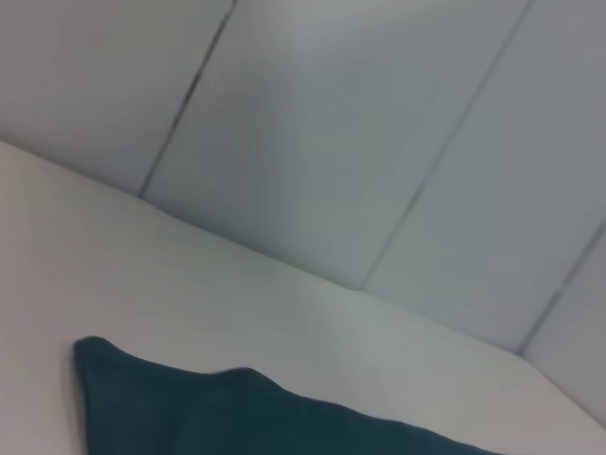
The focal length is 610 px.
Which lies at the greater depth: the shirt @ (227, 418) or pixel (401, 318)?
Pixel (401, 318) is further.
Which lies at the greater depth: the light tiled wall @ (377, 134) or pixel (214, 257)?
The light tiled wall @ (377, 134) is further.
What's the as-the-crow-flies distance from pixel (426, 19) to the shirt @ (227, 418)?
Best guess: 66 cm.
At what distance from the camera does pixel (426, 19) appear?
Approximately 90 cm.
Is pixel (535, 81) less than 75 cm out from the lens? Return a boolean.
False
